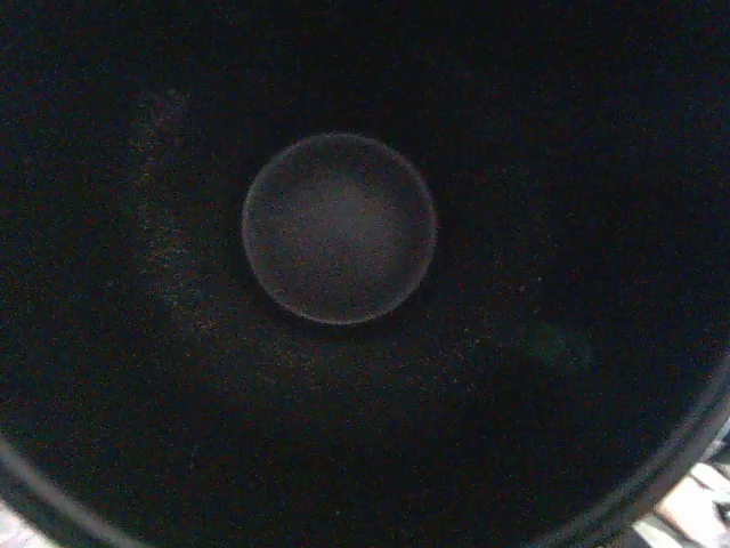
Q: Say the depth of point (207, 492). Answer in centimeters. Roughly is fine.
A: 6 centimeters
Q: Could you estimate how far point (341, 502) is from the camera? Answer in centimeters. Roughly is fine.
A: 6 centimeters
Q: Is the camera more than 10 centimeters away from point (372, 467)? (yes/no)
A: No
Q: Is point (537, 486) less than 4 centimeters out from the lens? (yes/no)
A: No
